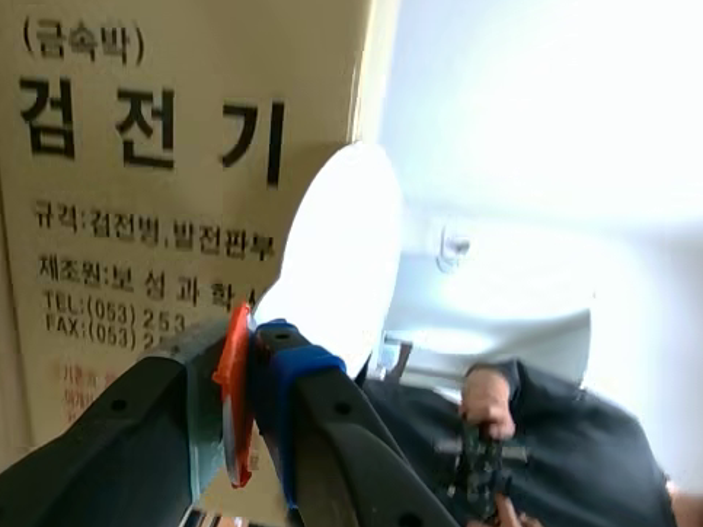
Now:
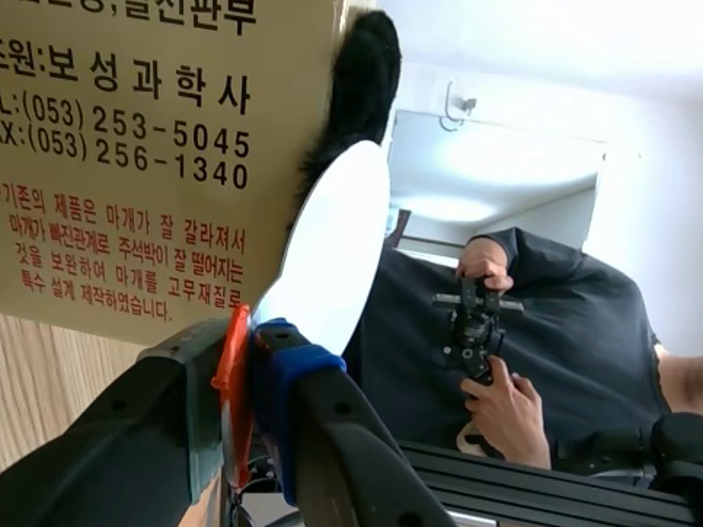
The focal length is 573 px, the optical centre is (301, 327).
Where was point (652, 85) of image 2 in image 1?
[632, 229]
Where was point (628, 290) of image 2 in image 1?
[630, 426]
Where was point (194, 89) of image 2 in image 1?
[228, 302]
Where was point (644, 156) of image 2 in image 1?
[632, 293]
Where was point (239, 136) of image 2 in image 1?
hidden
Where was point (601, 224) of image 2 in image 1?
[600, 362]
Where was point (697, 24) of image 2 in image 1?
[665, 179]
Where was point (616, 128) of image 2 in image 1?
[603, 268]
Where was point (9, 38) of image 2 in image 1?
[85, 260]
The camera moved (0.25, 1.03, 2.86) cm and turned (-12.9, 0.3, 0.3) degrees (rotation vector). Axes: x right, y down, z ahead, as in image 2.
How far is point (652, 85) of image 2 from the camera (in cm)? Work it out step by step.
Same point in image 1: (632, 229)
Lens distortion: too large to triangulate
Depth by eye ≈ 235.1 cm
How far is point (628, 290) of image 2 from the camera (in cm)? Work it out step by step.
Same point in image 1: (630, 426)
Lens distortion: small
Without the rotation = (630, 426) rotated by (12.9, -0.3, -0.3) degrees = (622, 294)
Parallax in x = 622 − 628 = -6 px, too small to triangulate
Depth by eye ≈ 101.4 cm
